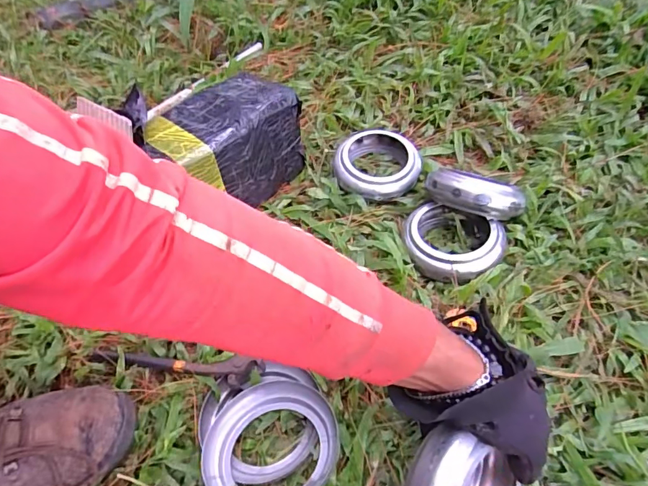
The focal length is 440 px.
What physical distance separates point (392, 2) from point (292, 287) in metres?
0.973

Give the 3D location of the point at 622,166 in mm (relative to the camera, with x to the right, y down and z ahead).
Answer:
(444, -114, 659)

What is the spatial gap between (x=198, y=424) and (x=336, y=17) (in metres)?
0.874

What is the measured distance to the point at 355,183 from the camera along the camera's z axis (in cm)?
65.7

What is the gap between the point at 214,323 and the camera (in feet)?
0.810

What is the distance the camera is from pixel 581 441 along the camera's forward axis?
41.8 centimetres

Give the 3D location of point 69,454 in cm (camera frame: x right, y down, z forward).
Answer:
(-24.6, 20.4, 42.8)

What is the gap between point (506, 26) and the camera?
908 millimetres

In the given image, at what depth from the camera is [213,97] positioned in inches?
25.40

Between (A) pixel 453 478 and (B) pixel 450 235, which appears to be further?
(B) pixel 450 235

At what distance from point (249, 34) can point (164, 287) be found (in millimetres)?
905

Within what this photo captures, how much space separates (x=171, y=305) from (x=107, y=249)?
4.9 cm

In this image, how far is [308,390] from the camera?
476mm

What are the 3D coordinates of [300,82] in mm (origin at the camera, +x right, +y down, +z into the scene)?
(-46, -308, 849)

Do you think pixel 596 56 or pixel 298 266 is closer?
pixel 298 266

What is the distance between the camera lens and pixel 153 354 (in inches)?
20.83

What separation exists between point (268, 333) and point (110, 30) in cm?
110.8

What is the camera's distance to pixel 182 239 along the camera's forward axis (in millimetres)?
219

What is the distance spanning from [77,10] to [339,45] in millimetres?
699

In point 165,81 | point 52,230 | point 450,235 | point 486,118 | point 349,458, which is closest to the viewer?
point 52,230

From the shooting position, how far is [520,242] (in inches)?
22.96

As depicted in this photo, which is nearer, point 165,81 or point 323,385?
point 323,385

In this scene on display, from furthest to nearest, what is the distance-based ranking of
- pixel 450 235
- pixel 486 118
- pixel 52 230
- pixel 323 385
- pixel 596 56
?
pixel 596 56
pixel 486 118
pixel 450 235
pixel 323 385
pixel 52 230
